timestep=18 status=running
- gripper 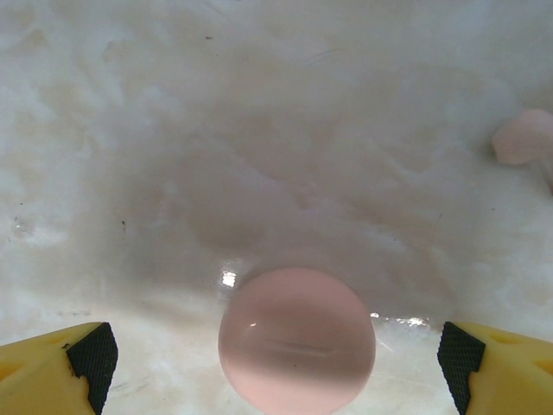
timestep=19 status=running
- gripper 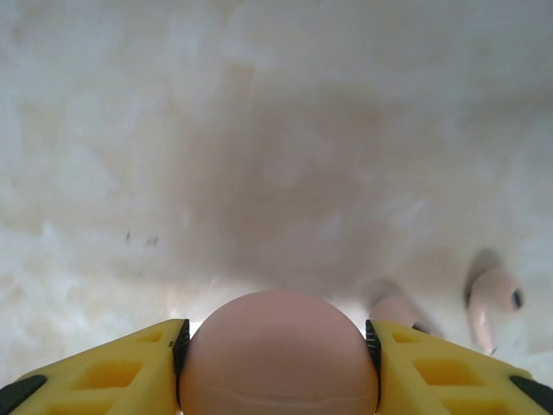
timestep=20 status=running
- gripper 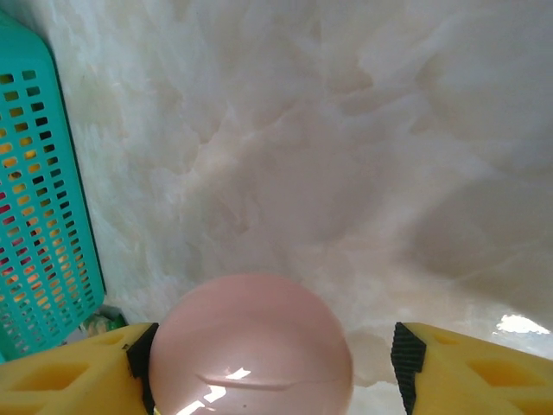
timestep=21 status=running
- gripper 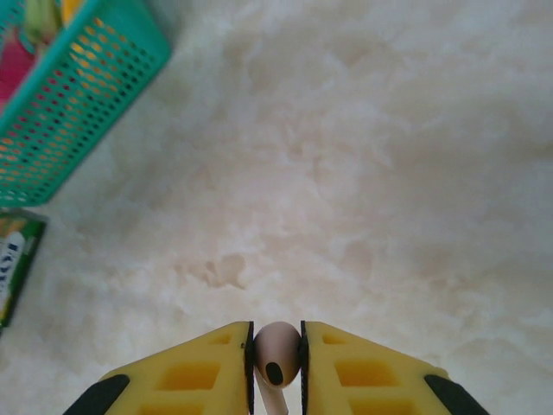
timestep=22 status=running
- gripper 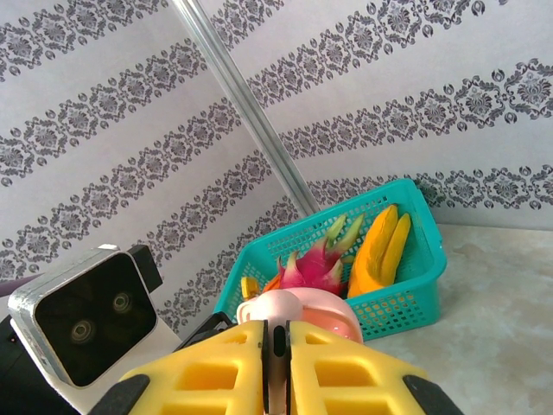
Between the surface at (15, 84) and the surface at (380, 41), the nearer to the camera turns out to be the surface at (380, 41).
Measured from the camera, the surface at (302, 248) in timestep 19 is 5.0 inches away.
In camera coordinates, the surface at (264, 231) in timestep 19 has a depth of 5.1 inches.
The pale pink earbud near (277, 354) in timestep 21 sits 3.3 inches from the camera.
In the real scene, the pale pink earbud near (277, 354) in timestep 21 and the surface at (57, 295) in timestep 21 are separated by 15.6 inches, point to point.
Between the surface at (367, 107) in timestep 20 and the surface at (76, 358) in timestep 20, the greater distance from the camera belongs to the surface at (367, 107) in timestep 20.
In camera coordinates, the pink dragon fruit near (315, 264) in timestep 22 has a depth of 21.0 inches.
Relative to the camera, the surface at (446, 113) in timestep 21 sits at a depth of 8.3 inches.
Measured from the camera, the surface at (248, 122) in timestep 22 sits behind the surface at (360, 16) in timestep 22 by 11.9 inches.
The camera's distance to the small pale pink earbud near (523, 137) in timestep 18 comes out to 3.9 inches.
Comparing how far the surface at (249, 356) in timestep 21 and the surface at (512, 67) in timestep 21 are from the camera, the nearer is the surface at (249, 356) in timestep 21.
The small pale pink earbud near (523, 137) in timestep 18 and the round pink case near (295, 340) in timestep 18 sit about 3.6 inches from each other.
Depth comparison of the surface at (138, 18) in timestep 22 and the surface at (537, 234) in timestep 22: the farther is the surface at (138, 18) in timestep 22.
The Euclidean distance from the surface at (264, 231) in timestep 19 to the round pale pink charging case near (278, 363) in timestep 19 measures 2.3 inches.
